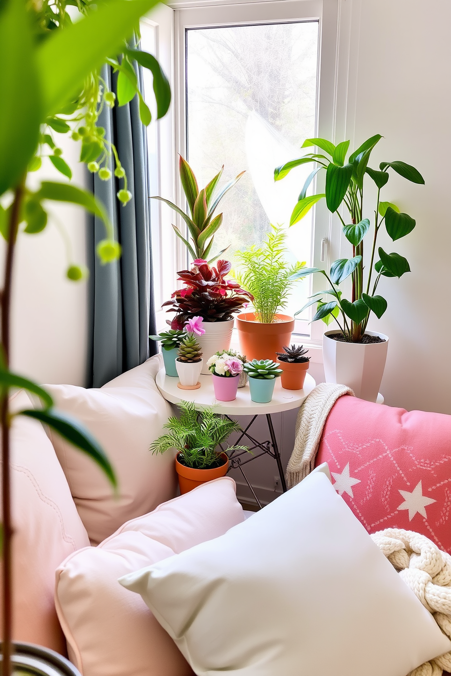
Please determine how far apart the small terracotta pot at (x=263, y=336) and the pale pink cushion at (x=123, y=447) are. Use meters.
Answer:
0.62
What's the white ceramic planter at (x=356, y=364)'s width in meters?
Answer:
0.20
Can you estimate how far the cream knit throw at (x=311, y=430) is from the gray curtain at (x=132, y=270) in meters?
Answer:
0.74
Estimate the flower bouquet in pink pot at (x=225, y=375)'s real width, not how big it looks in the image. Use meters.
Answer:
0.08
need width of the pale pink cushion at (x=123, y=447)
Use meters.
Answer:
0.43
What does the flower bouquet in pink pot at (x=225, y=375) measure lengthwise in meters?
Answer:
0.15
